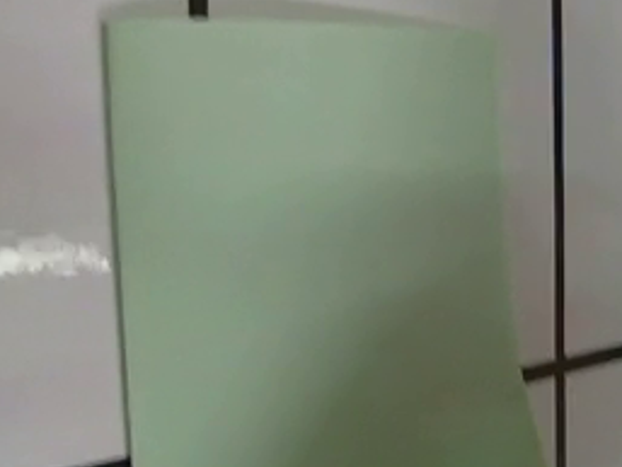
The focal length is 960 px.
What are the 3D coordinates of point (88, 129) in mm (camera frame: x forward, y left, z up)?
(135, 32, 15)

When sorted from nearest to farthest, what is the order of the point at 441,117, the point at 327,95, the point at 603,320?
the point at 327,95
the point at 441,117
the point at 603,320

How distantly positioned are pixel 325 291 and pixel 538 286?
6.5 cm

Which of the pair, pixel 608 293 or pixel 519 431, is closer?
pixel 519 431

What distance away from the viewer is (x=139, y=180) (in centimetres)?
14.1

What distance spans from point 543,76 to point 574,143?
0.019 meters

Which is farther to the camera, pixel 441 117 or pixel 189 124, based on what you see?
pixel 441 117

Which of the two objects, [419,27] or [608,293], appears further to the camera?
[608,293]

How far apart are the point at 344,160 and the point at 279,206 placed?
0.057ft

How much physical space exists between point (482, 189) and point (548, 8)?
46mm

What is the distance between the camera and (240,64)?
0.154 meters

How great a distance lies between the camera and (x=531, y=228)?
0.691ft

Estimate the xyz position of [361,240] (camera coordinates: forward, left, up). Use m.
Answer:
(0.175, -0.009, -0.001)

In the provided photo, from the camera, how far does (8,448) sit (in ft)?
0.419

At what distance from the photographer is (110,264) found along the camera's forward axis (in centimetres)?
13.8

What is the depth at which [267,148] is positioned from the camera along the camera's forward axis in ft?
0.519

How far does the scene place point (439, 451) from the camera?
19.2 centimetres

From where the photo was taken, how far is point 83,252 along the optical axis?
0.442ft

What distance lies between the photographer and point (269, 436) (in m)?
0.161

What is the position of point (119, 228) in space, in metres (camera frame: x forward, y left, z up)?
(0.139, 0.028, 0.001)

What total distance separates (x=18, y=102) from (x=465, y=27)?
0.100m

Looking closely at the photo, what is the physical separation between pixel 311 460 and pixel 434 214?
0.053 m

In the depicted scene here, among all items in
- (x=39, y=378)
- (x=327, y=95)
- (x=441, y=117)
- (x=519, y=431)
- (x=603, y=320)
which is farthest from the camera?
(x=603, y=320)
